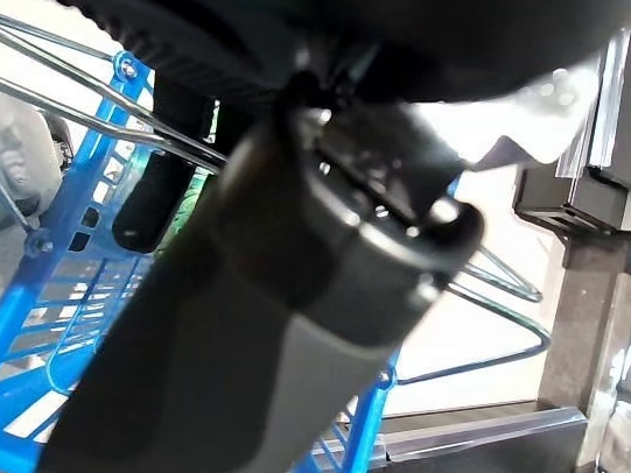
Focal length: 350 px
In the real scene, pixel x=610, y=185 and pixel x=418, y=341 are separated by seventy-one centimetres, point to point.
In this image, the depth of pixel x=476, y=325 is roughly one hundred centimetres.
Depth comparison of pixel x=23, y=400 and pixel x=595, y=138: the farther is pixel x=595, y=138.
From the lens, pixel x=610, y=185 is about ninety-nine centimetres away.
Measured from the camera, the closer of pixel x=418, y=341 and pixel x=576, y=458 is pixel x=418, y=341.
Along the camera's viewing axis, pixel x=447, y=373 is ninety-three centimetres out.
